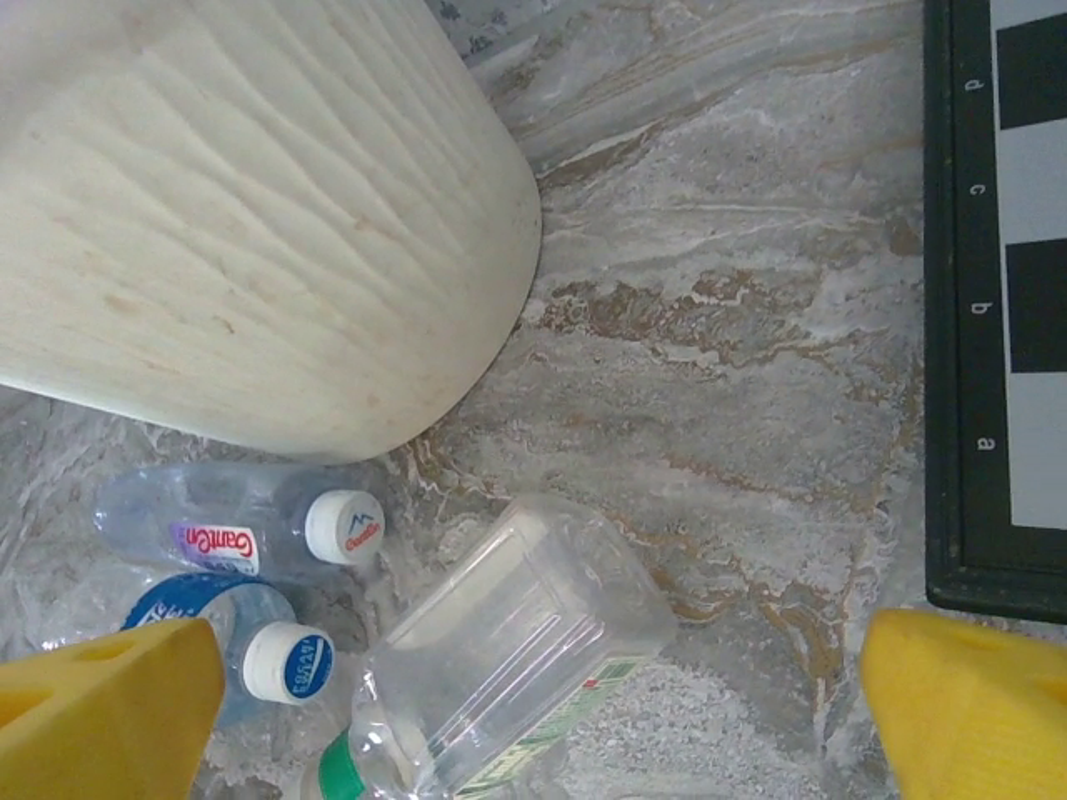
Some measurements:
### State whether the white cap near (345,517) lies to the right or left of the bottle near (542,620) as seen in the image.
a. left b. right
a

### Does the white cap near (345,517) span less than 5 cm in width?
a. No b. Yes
b

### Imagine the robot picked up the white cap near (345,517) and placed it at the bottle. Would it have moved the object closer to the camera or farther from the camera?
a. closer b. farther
a

